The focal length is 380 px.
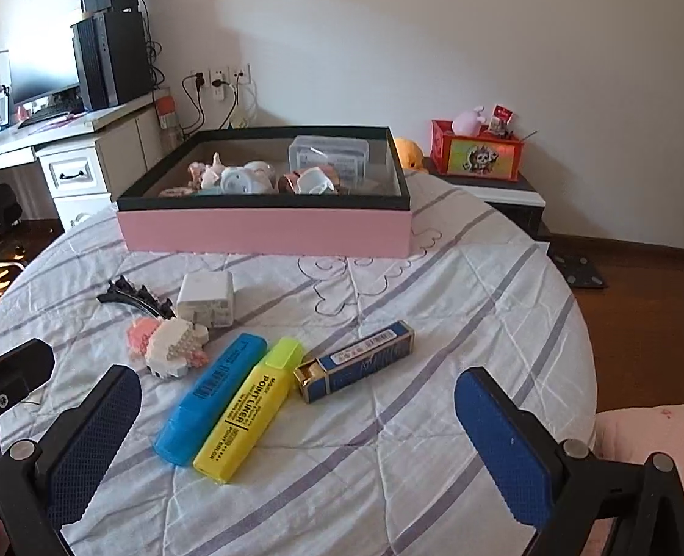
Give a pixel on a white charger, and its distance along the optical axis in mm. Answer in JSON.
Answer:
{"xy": [207, 297], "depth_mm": 255}

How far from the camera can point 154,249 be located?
346mm

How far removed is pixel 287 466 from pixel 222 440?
3.7 cm

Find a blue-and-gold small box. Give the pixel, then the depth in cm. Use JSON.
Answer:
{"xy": [354, 361], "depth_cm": 22.1}

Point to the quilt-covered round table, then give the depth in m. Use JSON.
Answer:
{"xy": [424, 456], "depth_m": 0.184}

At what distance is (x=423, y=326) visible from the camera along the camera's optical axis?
26.6 cm

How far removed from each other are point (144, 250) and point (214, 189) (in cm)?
9.8

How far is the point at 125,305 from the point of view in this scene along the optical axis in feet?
0.906

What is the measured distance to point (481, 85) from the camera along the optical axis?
4.271 ft

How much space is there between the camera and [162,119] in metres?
1.289

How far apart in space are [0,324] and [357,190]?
39.2 centimetres

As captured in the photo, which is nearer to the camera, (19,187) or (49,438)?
(49,438)

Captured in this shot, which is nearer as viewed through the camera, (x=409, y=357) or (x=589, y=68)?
(x=409, y=357)

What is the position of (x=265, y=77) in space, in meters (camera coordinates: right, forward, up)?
(-0.289, 1.325, 0.801)

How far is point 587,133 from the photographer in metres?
1.359

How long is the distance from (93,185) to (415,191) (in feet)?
3.648

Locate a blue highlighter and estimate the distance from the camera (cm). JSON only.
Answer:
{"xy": [210, 398], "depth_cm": 19.9}

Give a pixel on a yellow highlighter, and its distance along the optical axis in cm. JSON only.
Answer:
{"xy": [250, 410], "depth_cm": 19.6}

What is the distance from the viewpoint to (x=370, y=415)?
208mm

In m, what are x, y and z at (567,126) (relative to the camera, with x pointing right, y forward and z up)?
(1.028, 1.355, 0.649)

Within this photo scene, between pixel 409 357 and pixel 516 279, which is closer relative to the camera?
pixel 409 357

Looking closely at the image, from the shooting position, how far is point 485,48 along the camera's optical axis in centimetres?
121.2
